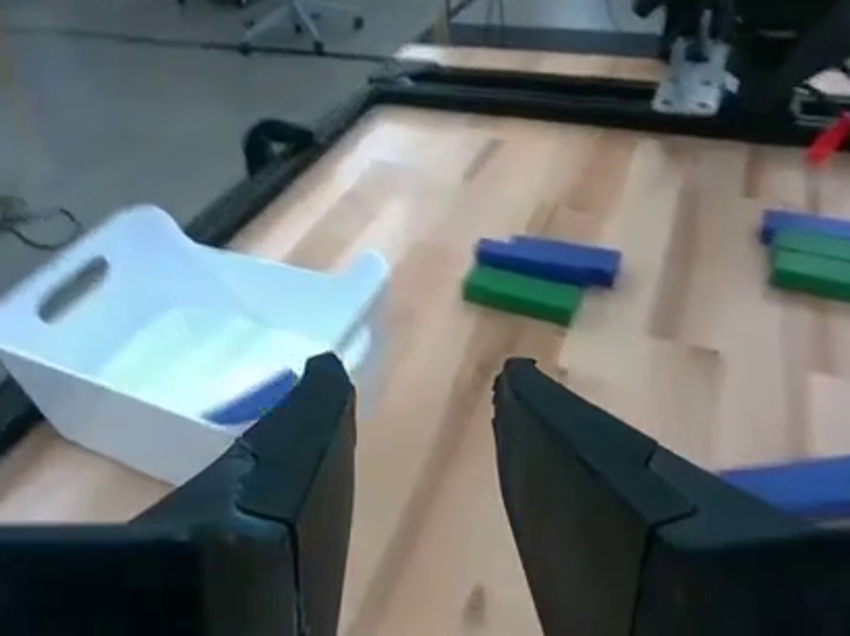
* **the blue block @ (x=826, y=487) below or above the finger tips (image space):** below
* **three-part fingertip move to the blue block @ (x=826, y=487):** 19.9 cm right, 14.1 cm down and 15.5 cm forward
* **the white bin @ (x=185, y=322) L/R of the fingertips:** left
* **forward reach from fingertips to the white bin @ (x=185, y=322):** 32.6 cm
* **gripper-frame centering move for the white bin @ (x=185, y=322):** 13.5 cm left and 13.7 cm down
